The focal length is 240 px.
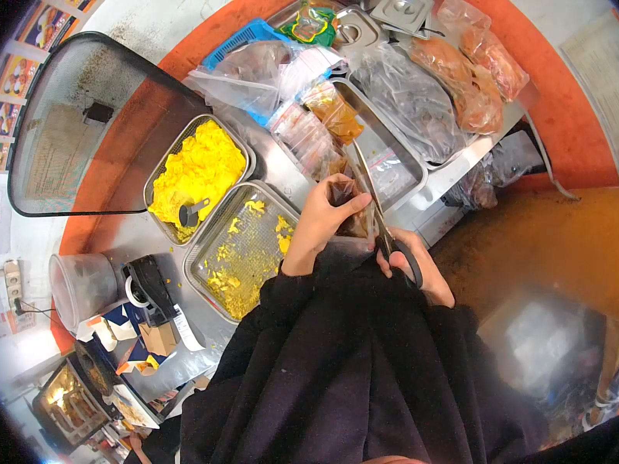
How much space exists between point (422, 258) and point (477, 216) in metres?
1.130

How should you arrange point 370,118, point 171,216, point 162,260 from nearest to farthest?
1. point 370,118
2. point 171,216
3. point 162,260

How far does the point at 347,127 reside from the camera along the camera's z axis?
1.566 ft

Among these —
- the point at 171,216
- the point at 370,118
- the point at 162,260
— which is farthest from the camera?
the point at 162,260

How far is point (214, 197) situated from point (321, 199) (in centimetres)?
29.2

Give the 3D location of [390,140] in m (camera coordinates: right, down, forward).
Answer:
(0.173, -0.198, 0.467)

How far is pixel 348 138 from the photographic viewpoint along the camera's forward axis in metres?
0.477

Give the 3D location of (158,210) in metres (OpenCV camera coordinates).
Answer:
(-0.382, -0.052, 0.514)

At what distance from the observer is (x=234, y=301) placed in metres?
0.554

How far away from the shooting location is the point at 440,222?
1.269 meters

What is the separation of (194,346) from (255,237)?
409mm

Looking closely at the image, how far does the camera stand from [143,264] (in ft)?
1.846

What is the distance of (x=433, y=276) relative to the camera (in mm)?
274

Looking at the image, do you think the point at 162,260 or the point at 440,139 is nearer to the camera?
the point at 440,139

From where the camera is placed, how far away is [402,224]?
124.3 centimetres

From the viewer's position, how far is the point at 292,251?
292 millimetres

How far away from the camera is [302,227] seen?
28.8 cm

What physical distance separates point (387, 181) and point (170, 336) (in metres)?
0.777

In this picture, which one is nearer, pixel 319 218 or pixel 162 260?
pixel 319 218

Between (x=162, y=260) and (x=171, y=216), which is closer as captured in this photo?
(x=171, y=216)

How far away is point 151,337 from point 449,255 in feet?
4.170

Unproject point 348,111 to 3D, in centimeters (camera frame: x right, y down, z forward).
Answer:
(8.3, -26.4, 47.0)

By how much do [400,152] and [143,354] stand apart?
3.120 ft
